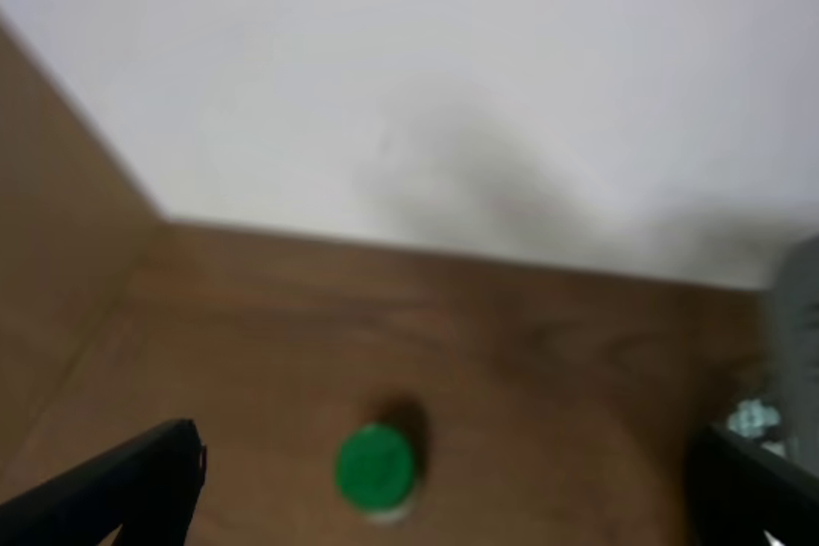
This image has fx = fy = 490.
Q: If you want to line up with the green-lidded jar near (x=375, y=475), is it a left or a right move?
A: In this image, the green-lidded jar near (x=375, y=475) sits on the gripper's left.
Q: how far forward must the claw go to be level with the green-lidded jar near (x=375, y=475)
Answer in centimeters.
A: The along-axis distance from the fingertips to the green-lidded jar near (x=375, y=475) works out to 21.8 cm.
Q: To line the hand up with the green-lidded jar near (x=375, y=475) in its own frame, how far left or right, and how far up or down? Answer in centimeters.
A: To center the green-lidded jar near (x=375, y=475) on the tool axis, the gripper moves 5.4 cm left and 25.3 cm down.
